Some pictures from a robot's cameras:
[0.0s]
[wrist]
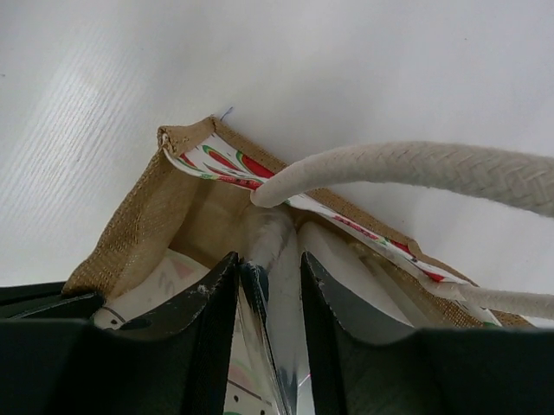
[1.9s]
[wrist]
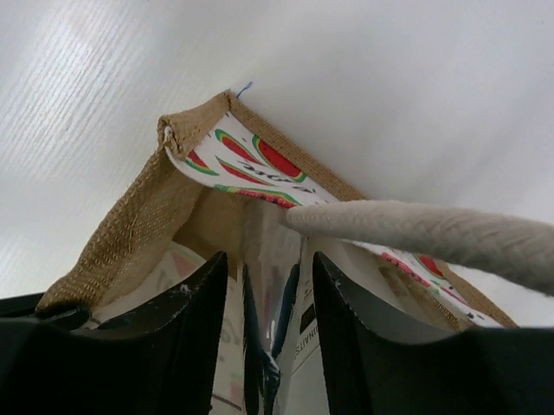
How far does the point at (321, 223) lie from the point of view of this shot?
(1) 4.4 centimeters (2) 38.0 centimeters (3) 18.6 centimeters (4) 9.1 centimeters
(4)
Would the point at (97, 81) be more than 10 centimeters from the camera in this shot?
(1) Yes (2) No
(1)
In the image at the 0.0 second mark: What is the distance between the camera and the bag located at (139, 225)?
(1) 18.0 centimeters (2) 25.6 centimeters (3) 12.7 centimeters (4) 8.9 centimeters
(1)
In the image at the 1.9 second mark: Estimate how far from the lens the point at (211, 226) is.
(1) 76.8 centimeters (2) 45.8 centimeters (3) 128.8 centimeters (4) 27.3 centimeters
(4)
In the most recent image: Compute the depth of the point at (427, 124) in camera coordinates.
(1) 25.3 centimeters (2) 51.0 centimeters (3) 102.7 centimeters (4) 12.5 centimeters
(1)
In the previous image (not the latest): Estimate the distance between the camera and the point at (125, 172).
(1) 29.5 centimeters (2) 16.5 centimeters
(1)
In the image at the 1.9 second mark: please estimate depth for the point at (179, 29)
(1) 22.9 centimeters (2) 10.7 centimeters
(1)
